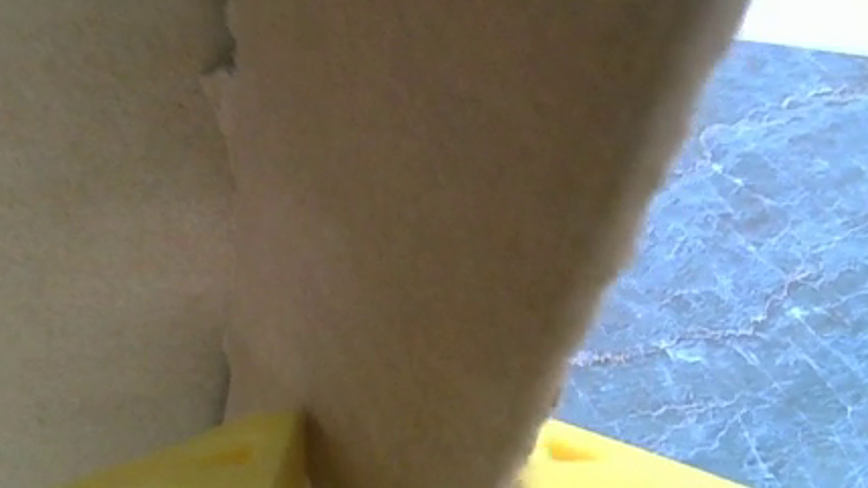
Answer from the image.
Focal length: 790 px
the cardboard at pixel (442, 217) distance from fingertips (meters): 0.044
